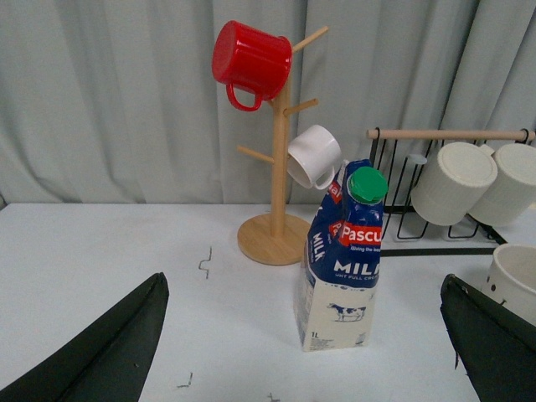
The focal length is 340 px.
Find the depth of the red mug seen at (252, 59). 35.0cm
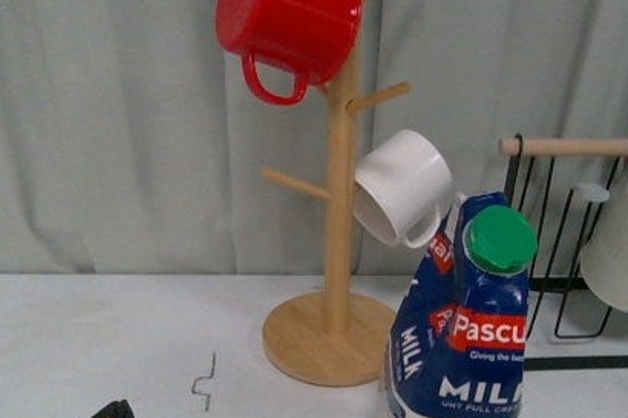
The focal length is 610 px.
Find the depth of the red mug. 35.0cm
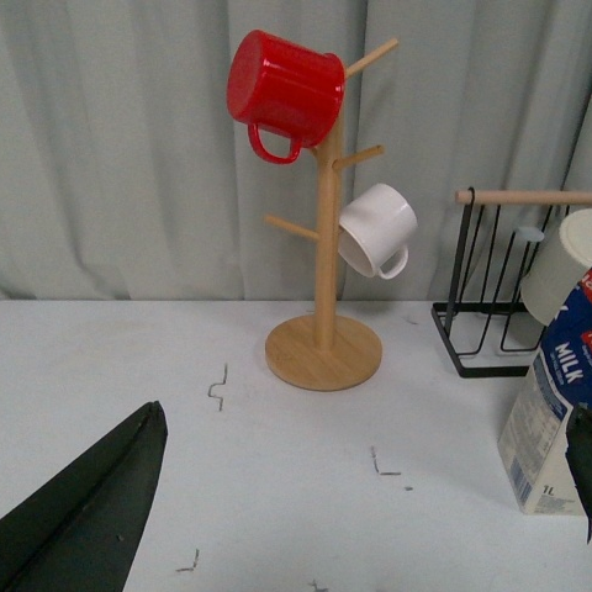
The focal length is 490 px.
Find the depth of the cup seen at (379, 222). 46.4cm
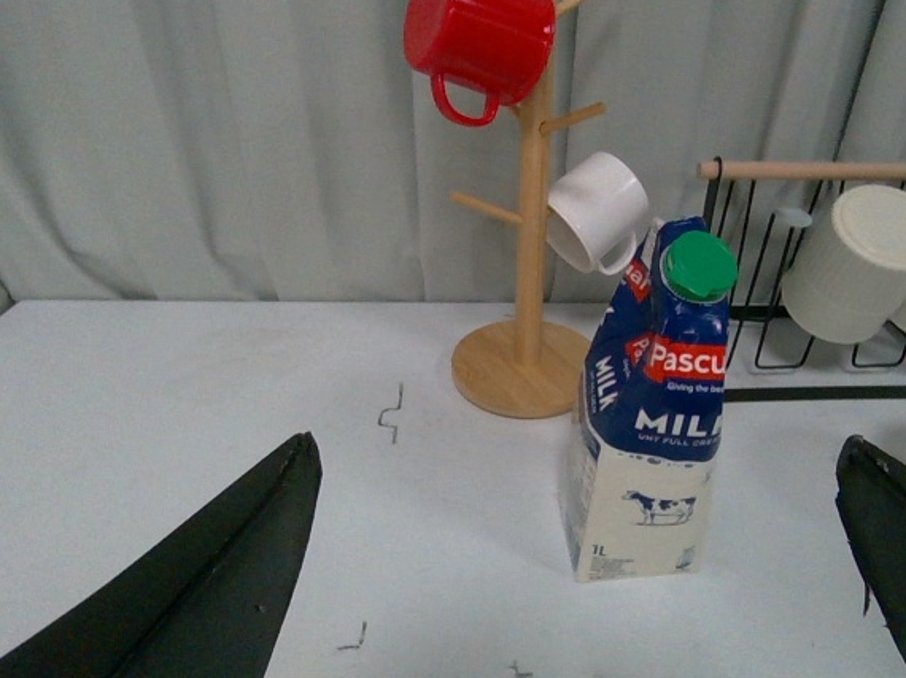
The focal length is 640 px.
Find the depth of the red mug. 35.0cm
